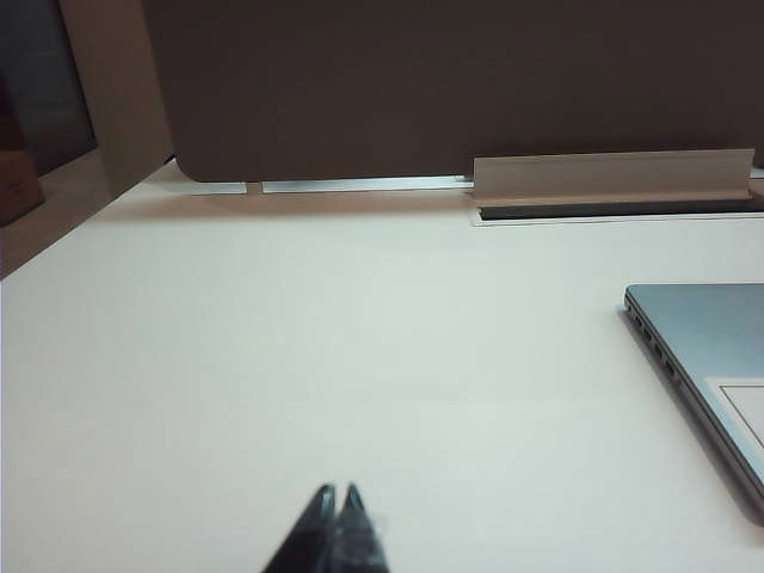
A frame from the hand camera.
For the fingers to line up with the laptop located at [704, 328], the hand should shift nine inches to the right.
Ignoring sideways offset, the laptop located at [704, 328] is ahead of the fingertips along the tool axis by eleven inches.
